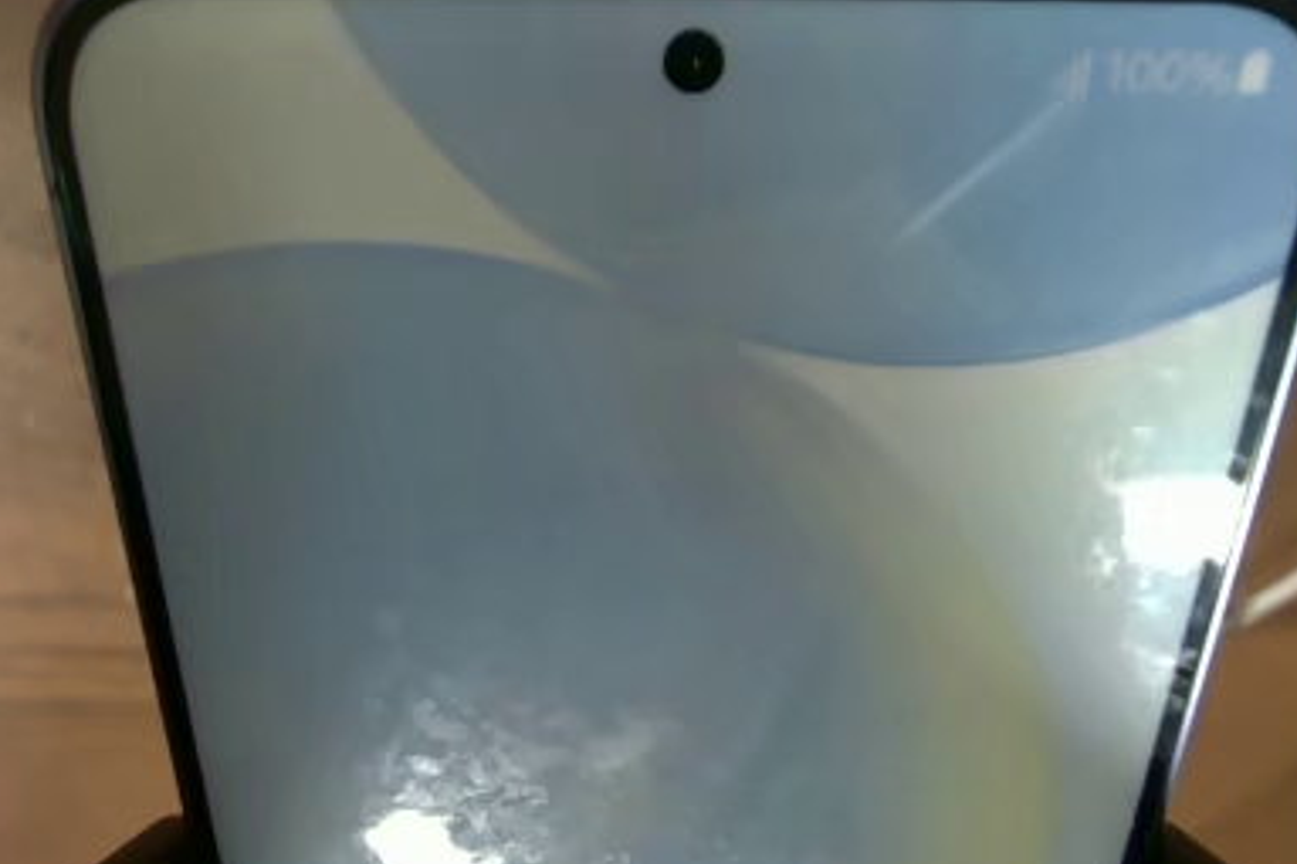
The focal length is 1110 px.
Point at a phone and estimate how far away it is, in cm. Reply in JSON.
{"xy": [692, 303], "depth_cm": 6.7}
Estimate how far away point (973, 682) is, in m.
0.078
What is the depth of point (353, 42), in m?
0.061
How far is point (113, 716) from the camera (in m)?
0.290
